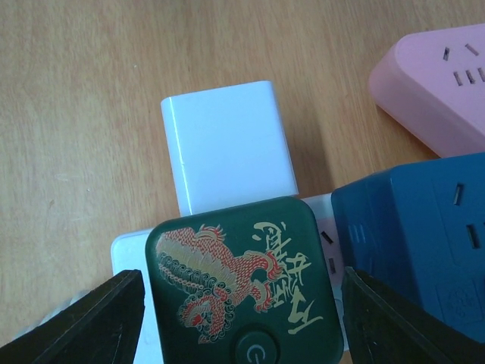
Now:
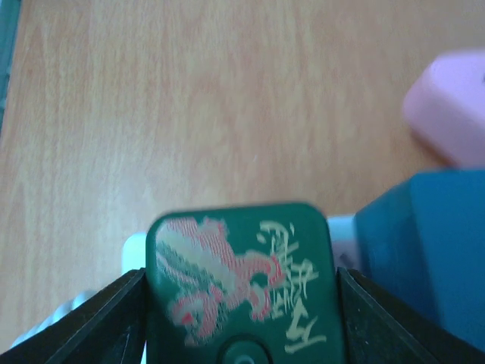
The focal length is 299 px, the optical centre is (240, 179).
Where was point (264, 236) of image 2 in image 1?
moved
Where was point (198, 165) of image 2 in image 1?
[79, 76]
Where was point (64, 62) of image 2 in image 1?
out of view
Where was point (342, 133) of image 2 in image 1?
[220, 38]
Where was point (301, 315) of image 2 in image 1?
moved
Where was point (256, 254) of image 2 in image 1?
moved
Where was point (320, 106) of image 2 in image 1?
[199, 12]
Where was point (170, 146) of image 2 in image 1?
[49, 58]
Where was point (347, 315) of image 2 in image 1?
on the gripper
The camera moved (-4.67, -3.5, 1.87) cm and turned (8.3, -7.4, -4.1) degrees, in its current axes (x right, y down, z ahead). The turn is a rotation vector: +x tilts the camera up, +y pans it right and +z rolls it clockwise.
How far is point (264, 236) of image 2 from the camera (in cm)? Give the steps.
In image 1: it moved, so can't triangulate
Depth ≈ 8.7 cm
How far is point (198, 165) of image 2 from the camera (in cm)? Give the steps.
In image 1: (79, 76)
Lens distortion: small
With the camera's turn undone = (79, 76) rotated by (-8.3, 7.4, 4.1) degrees = (136, 118)
Parallax in x = 136 - 198 = -62 px
Pixels from centre = 136 - 240 = -104 px
Depth = (focal length × move right - pixels from centre × move ahead) / parallax = (299 × (-4.67) - (-104) × 1.87) / (-62) = (-1396.33 - (-194.48)) / (-62) = -1201.85 / (-62) = 19.4 cm
